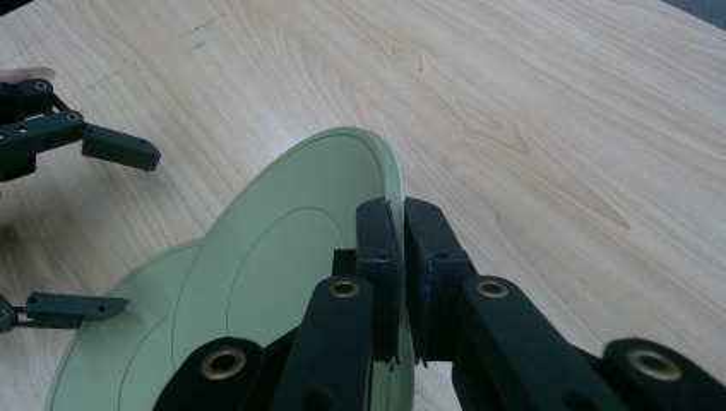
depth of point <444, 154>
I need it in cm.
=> roughly 24.6 cm
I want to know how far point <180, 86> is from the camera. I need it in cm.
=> roughly 28.9 cm
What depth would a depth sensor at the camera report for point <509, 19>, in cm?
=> roughly 29.7 cm
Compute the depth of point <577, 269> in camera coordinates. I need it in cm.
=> roughly 20.8 cm
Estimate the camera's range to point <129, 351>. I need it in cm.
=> roughly 19.9 cm
